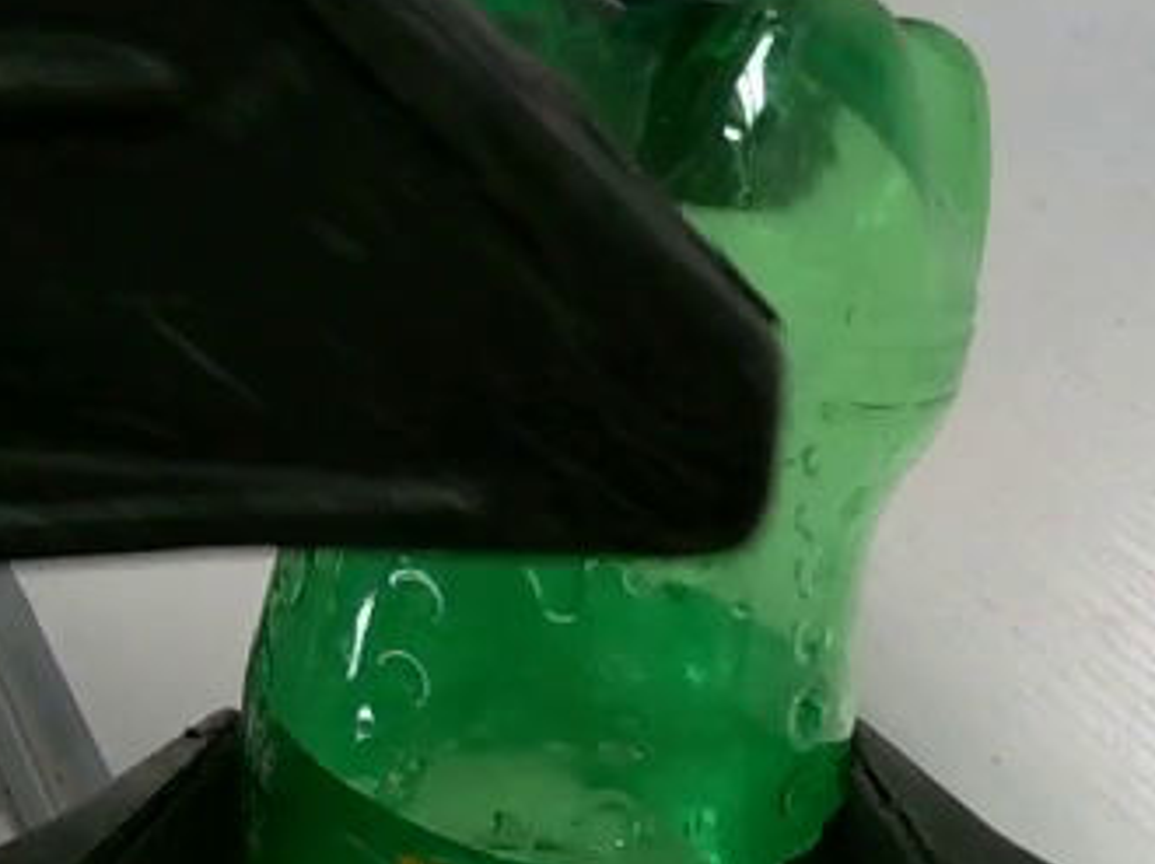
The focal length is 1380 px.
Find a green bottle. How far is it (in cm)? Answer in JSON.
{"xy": [547, 781], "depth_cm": 10.5}
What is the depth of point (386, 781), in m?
0.107
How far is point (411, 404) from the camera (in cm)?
7.2
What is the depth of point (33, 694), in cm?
46.3
